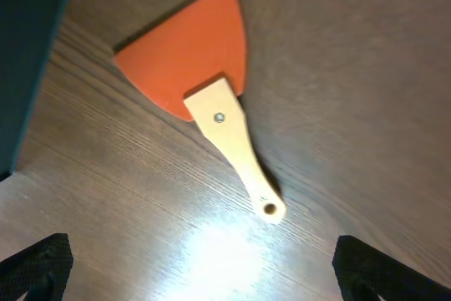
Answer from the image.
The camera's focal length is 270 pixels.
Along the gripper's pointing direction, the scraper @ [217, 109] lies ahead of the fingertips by 121 mm.
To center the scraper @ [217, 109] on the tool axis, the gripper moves 10 mm to the right and 16 mm up.
